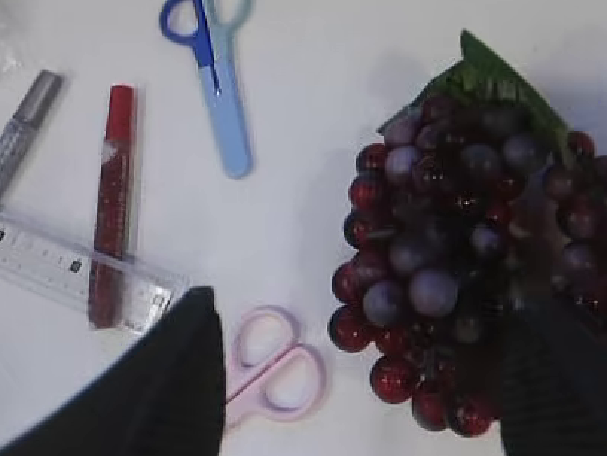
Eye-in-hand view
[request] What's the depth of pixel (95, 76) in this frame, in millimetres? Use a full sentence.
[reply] The range from the camera to pixel (95, 76) is 426 mm.
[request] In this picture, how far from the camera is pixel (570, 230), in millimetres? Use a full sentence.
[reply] Seen from the camera, pixel (570, 230) lies at a depth of 295 mm.
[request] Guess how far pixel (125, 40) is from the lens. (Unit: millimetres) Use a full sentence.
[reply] The camera is separated from pixel (125, 40) by 427 mm.
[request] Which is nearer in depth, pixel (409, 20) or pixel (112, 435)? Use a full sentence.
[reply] Weighing pixel (409, 20) against pixel (112, 435) for camera distance, the nearer is pixel (112, 435).
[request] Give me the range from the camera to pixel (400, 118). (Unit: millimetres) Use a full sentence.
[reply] The depth of pixel (400, 118) is 342 mm.
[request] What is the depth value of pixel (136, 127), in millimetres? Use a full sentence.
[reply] In camera coordinates, pixel (136, 127) has a depth of 408 mm.
